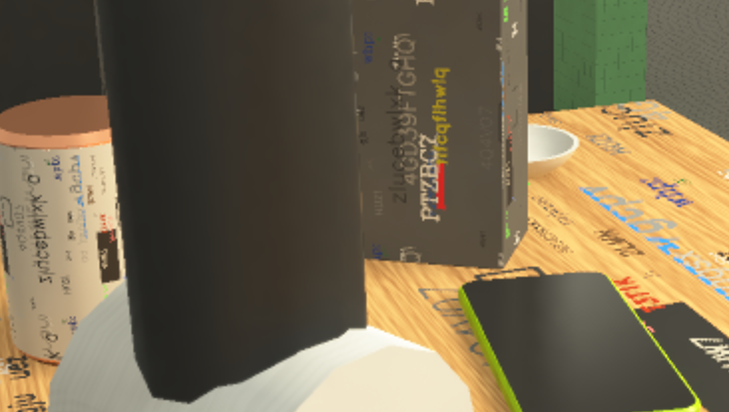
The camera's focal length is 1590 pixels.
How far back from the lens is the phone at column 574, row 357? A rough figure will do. Approximately 69cm.
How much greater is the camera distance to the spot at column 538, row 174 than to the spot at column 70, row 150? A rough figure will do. I'd say 25cm.
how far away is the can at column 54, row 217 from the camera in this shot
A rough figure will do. I'd say 70cm.
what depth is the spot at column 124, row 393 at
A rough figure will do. Looks like 38cm.
